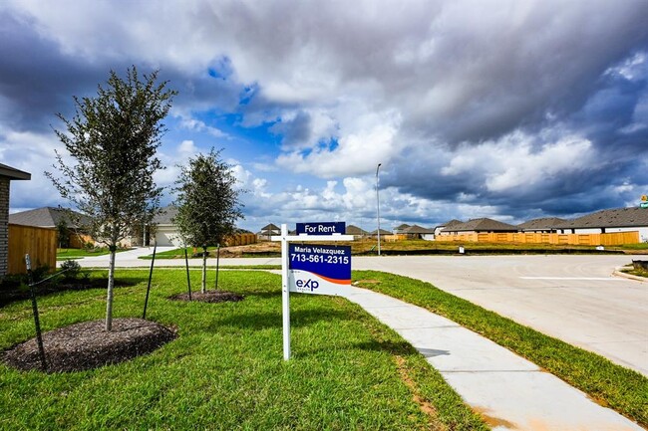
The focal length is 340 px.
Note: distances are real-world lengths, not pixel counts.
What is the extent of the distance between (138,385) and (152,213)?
340 centimetres

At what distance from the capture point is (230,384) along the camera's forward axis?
4059 mm

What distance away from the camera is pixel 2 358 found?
5027mm

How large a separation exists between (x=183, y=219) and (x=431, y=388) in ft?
25.9

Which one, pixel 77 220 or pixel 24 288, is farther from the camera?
pixel 24 288

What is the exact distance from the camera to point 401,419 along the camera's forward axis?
3.35 metres

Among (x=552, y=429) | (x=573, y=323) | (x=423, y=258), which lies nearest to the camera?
(x=552, y=429)

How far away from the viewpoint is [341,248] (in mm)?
4848

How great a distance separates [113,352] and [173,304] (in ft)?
12.2

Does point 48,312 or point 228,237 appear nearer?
point 48,312

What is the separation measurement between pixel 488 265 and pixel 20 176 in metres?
23.7

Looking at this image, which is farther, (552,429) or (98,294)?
(98,294)

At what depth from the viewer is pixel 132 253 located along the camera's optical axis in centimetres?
3512

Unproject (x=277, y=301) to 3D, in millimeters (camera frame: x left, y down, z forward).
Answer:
(1239, 2291, 9188)

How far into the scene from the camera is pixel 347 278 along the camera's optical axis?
4.75 meters

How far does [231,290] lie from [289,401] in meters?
7.79

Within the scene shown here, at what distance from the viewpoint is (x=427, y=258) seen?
28.8 metres

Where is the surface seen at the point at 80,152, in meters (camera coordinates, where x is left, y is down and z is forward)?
(4.22, -1.09, 5.95)

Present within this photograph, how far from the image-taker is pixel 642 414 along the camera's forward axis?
356 cm

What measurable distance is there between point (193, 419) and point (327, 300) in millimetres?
6628

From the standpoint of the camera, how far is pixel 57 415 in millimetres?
3477

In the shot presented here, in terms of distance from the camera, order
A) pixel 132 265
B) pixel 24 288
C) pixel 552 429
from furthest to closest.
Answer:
pixel 132 265
pixel 24 288
pixel 552 429

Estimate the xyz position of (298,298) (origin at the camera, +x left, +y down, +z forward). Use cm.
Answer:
(73, 239, 991)
